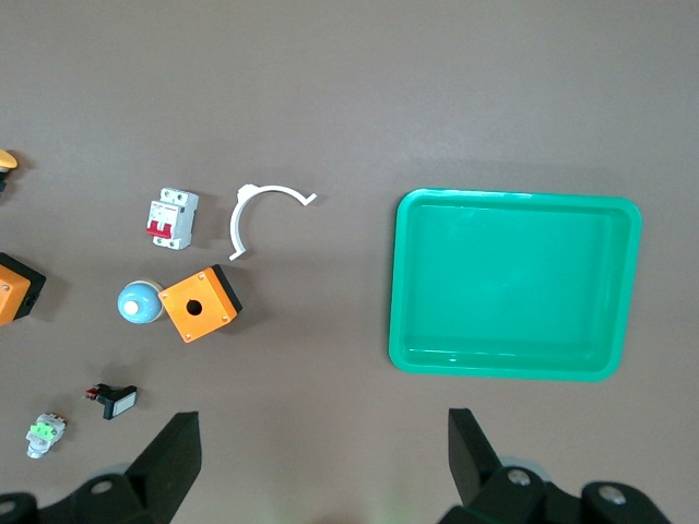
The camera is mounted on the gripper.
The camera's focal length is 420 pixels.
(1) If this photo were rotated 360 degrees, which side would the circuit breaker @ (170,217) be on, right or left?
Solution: Left
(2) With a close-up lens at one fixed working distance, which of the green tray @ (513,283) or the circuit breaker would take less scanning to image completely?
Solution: The circuit breaker
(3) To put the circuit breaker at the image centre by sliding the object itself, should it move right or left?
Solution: Right
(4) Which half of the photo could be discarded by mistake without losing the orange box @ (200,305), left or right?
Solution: Right
